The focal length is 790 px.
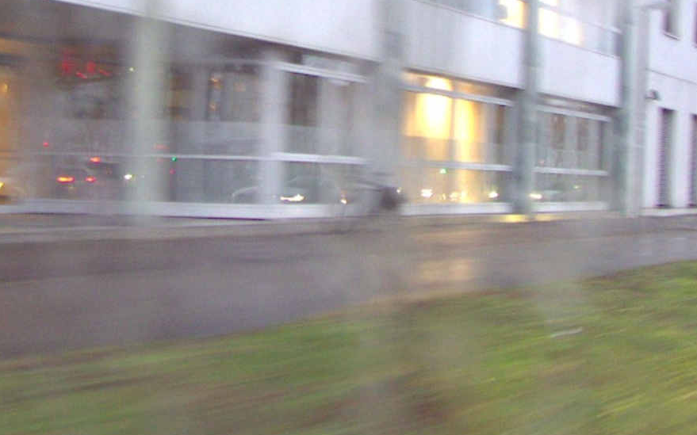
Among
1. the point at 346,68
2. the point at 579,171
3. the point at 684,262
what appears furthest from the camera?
the point at 579,171

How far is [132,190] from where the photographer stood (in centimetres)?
1060

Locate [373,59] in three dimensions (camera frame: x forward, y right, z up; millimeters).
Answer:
(14581, 414, 2781)

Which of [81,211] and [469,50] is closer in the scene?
[81,211]

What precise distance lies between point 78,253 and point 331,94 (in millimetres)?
8099

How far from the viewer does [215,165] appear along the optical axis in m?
12.8

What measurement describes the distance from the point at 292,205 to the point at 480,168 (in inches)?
245

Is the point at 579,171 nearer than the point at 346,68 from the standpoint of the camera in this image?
No

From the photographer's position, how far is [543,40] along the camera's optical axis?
61.5ft

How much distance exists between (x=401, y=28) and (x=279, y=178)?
3.89 m

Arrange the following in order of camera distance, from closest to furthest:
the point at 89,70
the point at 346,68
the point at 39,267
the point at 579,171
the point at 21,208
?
the point at 39,267 < the point at 21,208 < the point at 346,68 < the point at 89,70 < the point at 579,171

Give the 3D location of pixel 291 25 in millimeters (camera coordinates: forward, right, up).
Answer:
(12694, -949, 3001)

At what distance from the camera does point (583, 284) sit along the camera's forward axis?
327 inches

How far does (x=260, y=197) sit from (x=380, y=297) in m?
6.90

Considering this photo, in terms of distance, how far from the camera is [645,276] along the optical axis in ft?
30.6

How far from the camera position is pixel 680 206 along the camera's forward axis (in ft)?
85.5

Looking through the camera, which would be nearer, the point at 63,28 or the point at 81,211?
the point at 63,28

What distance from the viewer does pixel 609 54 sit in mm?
21950

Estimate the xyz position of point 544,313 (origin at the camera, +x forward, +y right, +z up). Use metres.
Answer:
(6.74, 1.55, -0.74)

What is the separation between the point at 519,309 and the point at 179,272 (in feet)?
9.89

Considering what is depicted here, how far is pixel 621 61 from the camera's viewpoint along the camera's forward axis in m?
22.6

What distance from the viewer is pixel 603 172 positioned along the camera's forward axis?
75.9ft

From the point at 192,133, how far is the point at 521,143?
8890mm
